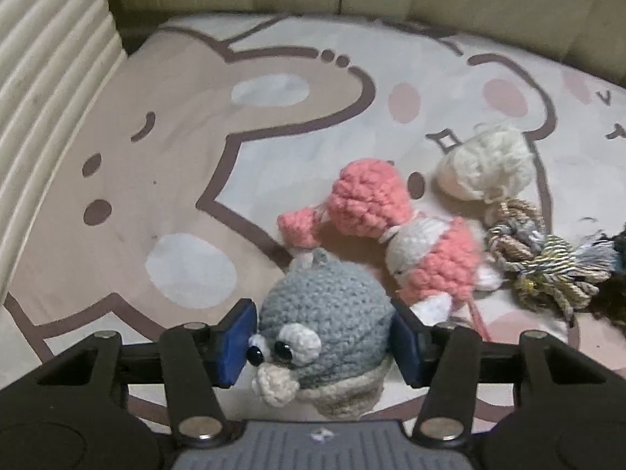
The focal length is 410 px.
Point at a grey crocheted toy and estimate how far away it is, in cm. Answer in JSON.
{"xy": [320, 332], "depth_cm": 12.0}
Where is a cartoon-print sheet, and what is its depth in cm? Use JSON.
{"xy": [191, 153], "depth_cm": 30.0}
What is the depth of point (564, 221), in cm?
28.1
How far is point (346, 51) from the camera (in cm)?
35.9
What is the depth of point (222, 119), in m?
0.319
